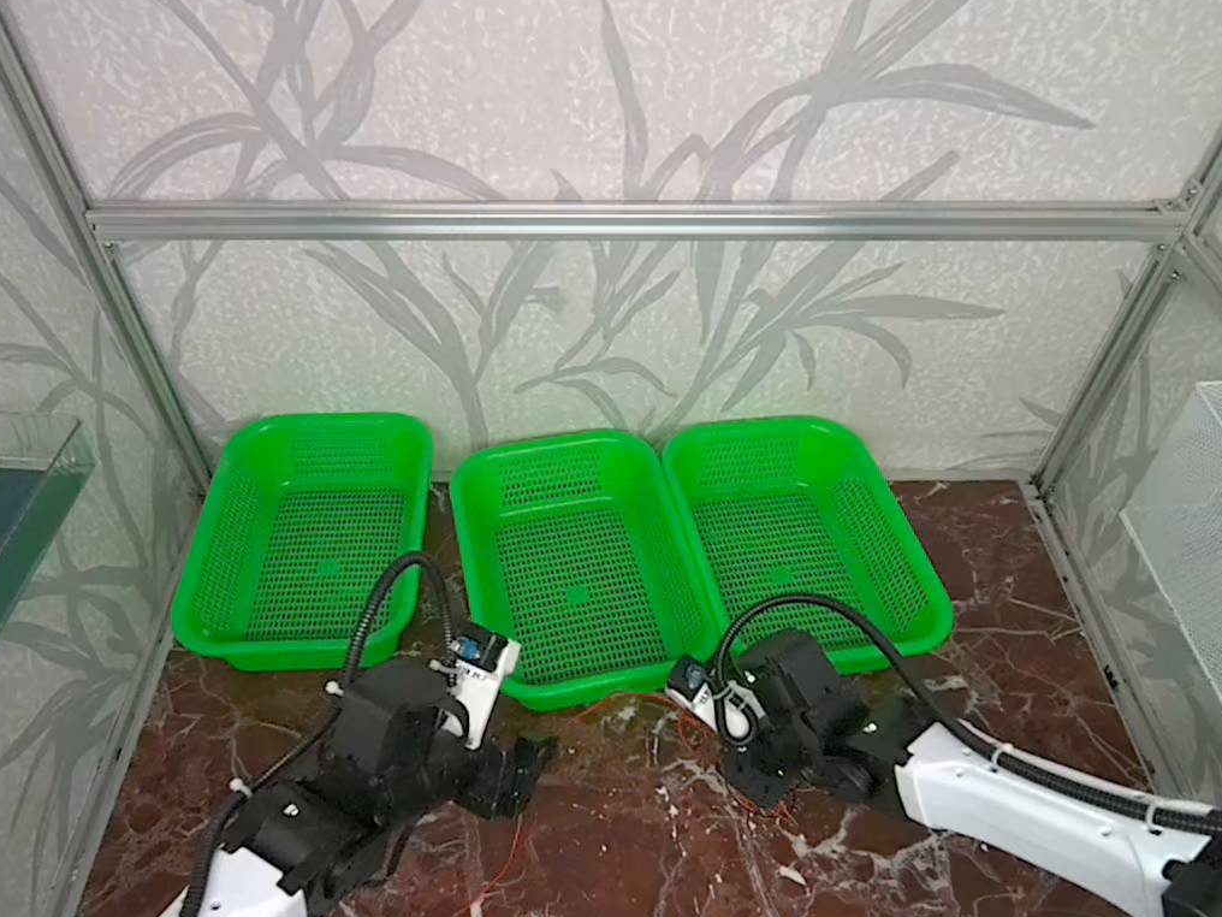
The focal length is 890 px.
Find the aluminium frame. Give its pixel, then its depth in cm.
(1187, 220), 95.6 cm
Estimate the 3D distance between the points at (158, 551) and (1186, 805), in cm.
113.8
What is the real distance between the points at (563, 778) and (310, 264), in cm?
65.1
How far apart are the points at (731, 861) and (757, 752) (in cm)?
18.4
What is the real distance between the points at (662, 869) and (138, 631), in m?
0.711
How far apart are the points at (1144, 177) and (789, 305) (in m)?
0.388
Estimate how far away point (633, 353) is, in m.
1.128
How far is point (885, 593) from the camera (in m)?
1.079
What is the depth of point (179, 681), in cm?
103.3
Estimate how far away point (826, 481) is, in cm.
118.7
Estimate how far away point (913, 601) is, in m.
1.028
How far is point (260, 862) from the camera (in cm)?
53.5
